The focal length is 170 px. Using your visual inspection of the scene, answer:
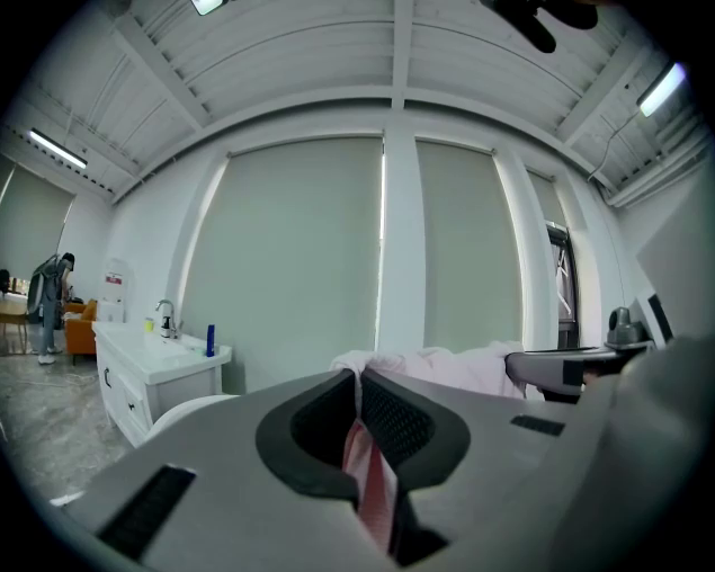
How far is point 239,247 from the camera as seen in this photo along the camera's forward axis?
107.9 cm

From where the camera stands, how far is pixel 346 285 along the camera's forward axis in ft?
3.202

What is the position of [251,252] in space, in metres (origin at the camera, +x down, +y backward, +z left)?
(-0.231, -1.062, 0.731)

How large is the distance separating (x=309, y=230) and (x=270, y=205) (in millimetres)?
409

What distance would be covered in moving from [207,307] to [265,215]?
80.8 centimetres

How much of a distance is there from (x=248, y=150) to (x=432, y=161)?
1724mm

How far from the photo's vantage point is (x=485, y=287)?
2.980 ft

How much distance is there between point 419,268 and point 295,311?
730 mm

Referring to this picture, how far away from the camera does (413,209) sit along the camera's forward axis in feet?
2.914

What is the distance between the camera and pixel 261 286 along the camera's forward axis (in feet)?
3.320

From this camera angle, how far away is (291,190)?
1.129 m

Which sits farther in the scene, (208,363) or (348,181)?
(348,181)

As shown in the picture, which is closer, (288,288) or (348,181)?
(288,288)

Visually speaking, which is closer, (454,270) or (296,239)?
(454,270)

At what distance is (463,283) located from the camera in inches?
36.42

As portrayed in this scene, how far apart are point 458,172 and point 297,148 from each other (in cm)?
135.4

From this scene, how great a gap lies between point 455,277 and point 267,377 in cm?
129.4

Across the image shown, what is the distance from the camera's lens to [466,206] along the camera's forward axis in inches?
39.55

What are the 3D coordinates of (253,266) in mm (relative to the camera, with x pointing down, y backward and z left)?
(-134, -1042, 695)

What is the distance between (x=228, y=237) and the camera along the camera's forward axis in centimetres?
110.7

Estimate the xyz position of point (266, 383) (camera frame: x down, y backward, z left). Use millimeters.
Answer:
(604, -899, 564)
